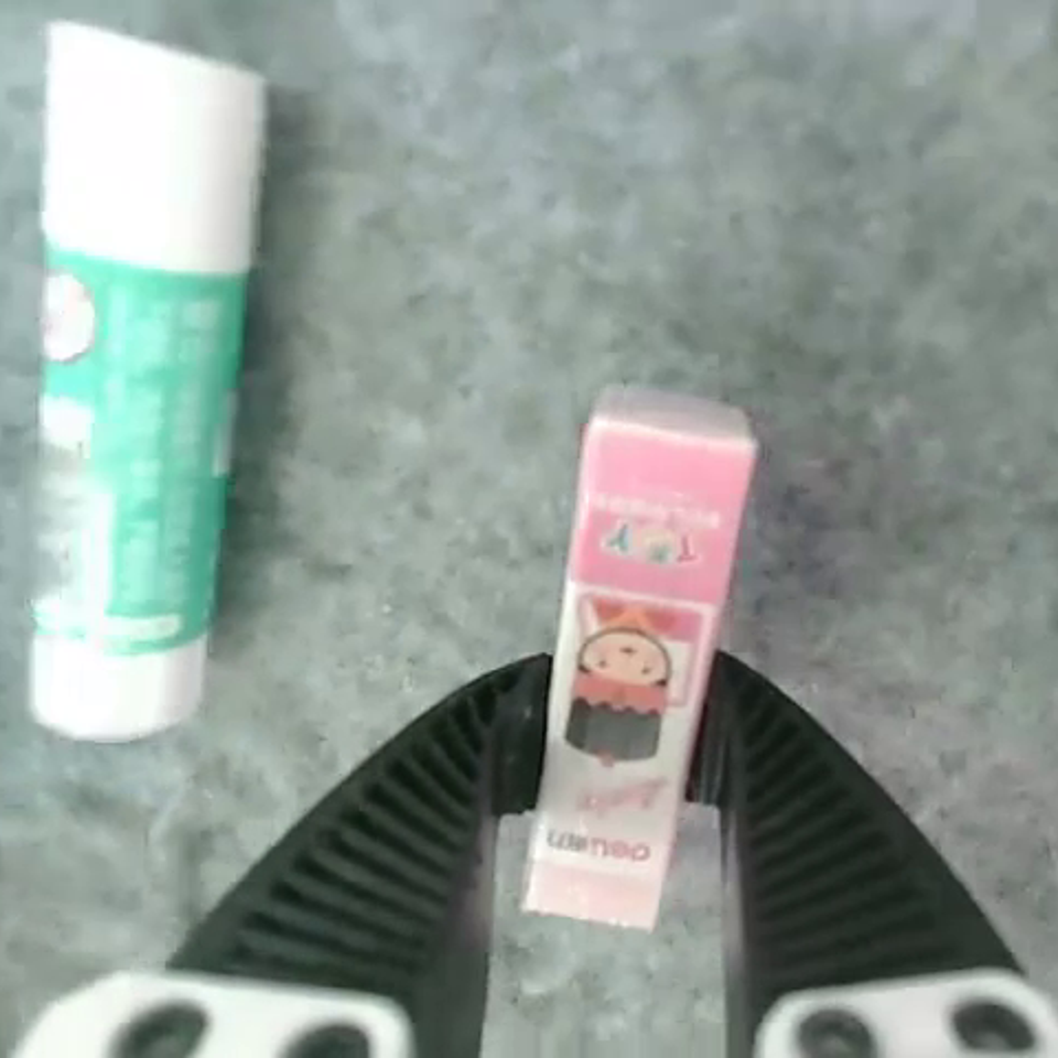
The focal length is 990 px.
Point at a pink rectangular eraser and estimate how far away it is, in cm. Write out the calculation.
Pixel: (638, 596)
Endpoints: (558, 643), (707, 672)
Apparent size = √((707 − 558)² + (672 − 643)²) = 152 px
Actual size ≈ 1.7 cm
Distance from the camera = focal length × actual size ÷ apparent size = 990 × 1.7 ÷ 152 = 11.1 cm
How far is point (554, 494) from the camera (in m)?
0.14
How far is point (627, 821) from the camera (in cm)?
12.1
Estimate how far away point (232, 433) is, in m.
0.13
